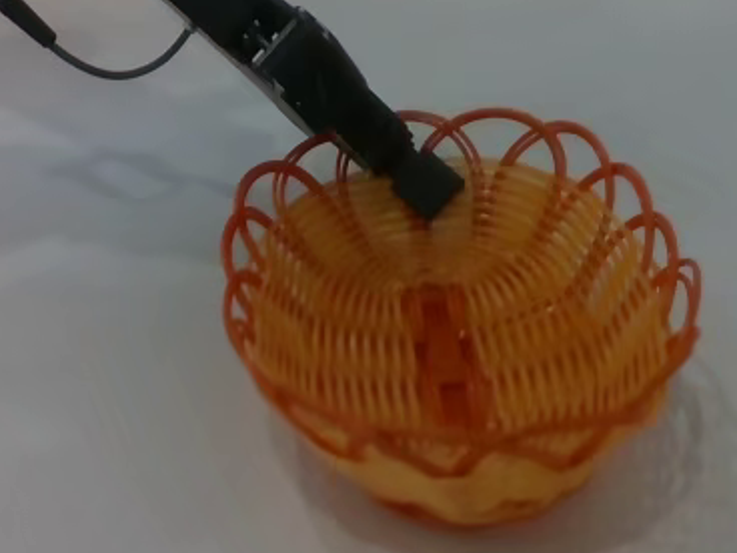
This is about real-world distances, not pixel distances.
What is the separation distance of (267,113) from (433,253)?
0.177 metres

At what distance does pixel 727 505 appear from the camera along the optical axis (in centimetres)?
31.2

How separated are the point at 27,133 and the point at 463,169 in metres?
0.221

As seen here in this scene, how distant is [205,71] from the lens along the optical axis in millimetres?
596

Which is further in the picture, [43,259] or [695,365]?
[43,259]

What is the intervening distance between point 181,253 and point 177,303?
0.036 m

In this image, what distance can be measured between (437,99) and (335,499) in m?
0.282

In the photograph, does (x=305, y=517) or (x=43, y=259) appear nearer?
(x=305, y=517)

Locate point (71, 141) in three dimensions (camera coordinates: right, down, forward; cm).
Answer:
(-12.9, -5.9, 52.5)

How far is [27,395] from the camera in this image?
36.0 cm

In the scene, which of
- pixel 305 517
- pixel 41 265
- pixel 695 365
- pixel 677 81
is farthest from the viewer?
pixel 677 81

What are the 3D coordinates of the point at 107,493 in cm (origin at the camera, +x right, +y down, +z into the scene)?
(-6.9, 5.8, 32.0)

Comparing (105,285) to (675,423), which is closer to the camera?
(675,423)

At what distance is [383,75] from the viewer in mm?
588

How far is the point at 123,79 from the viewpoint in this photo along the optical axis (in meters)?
0.586

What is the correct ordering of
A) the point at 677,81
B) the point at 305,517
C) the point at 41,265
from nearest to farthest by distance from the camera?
1. the point at 305,517
2. the point at 41,265
3. the point at 677,81

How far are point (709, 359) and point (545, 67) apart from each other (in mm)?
255

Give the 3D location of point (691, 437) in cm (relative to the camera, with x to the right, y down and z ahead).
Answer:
(8.9, 4.5, 33.6)

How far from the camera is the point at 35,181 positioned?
0.491 metres

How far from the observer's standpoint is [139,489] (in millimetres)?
321

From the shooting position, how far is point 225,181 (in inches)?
19.17

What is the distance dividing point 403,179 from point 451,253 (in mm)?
29

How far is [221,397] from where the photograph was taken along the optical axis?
357mm
